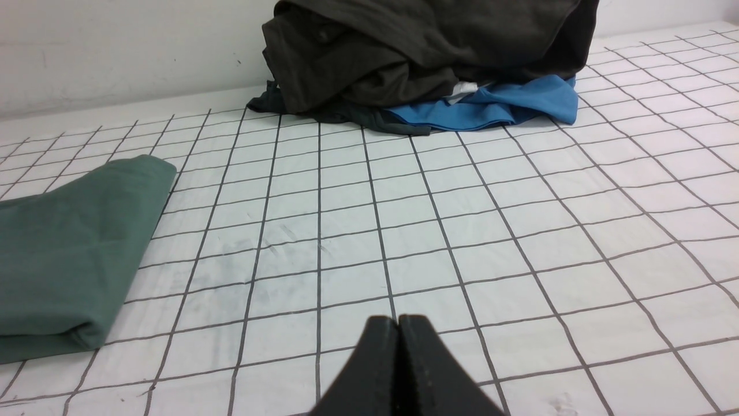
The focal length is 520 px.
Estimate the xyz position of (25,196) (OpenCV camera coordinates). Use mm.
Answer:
(-371, -22, 549)

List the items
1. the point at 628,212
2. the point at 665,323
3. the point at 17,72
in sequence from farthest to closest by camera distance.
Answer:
1. the point at 17,72
2. the point at 628,212
3. the point at 665,323

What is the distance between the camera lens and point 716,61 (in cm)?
61.3

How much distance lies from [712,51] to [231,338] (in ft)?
2.138

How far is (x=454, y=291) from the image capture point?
0.343m

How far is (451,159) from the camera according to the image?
19.46 inches

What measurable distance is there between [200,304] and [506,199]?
24.7 cm

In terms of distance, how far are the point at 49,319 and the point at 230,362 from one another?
0.114 metres

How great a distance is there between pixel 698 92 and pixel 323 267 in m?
0.440

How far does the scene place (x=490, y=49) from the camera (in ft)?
1.858

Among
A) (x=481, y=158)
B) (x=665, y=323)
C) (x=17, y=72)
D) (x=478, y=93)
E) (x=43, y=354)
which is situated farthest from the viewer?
(x=17, y=72)

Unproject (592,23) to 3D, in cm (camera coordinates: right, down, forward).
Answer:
(23.0, -21.0, 57.0)

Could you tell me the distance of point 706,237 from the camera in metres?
0.355

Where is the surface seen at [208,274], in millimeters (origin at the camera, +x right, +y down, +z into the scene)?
(-128, 43, 392)

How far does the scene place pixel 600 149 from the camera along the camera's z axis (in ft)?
1.558

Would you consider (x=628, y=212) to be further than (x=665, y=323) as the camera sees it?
Yes

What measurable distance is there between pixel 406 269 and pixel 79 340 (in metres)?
0.214

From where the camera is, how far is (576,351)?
289 millimetres

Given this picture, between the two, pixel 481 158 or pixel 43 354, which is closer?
pixel 43 354

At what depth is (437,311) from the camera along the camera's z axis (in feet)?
1.079

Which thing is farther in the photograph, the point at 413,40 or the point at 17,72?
the point at 17,72

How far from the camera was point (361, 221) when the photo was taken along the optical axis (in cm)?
42.7

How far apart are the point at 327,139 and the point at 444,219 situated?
0.210 meters
